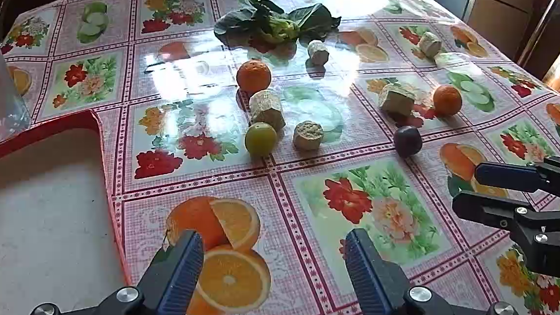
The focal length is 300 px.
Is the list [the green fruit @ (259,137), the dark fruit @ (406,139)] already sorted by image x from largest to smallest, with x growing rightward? no
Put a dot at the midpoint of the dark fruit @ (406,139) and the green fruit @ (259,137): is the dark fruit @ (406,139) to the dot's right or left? right
